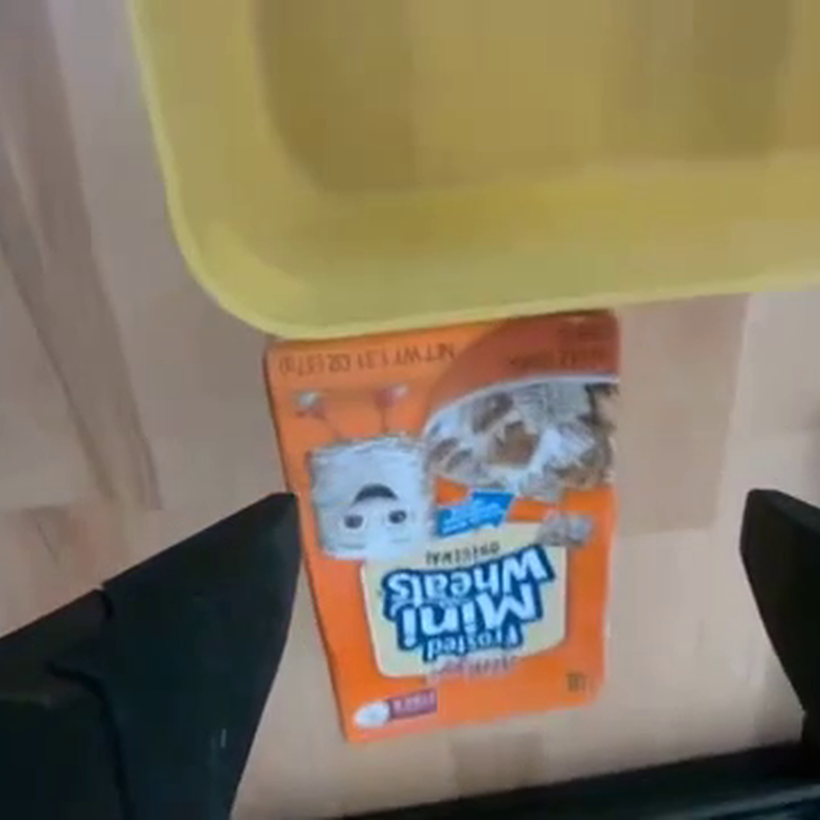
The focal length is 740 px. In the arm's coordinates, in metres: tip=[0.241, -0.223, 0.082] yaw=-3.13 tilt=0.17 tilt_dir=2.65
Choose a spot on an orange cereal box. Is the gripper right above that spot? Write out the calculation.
Orange cereal box: pixel (445, 424)
Spot straight below the gripper: (456, 328)
Error right in the picture ≈ -0.007 m
Error up in the picture ≈ -0.009 m
Picture right, in the arm's axes = (cos(yaw), sin(yaw)) = (cos(-3.13), sin(-3.13)) = (-1.000, -0.012)
Picture up, in the arm's axes = (-sin(yaw), cos(yaw)) = (0.012, -1.000)
Move = error right × picture right + error up × picture up = -0.007 × (-1.000, -0.012) + (-0.009) × (0.012, -1.000) = (0.007, 0.009) m
Goal = tip + move = (0.241, -0.223) + (0.007, 0.009) = (0.248, -0.214) m
Distance to move = √(0.007² + 0.009²) = 0.011 m
Lined up (within 0.02 m)? 0.011 < 0.02, so yes
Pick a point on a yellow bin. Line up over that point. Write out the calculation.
Yellow bin: pixel (452, 160)
Spot straight below the gripper: (456, 328)
Error right in the picture ≈ -0.001 m
Error up in the picture ≈ 0.041 m
Picture right, in the arm's axes = (cos(yaw), sin(yaw)) = (cos(-3.13), sin(-3.13)) = (-1.000, -0.012)
Picture up, in the arm's axes = (-sin(yaw), cos(yaw)) = (0.012, -1.000)
Move = error right × picture right + error up × picture up = -0.001 × (-1.000, -0.012) + 0.041 × (0.012, -1.000) = (0.001, -0.041) m
Goal = tip + move = (0.241, -0.223) + (0.001, -0.041) = (0.242, -0.264) m
Distance to move = √(0.001² + (-0.041)²) = 0.041 m
Lined up already (within 0.02 m)? 0.041 ≥ 0.02, so no
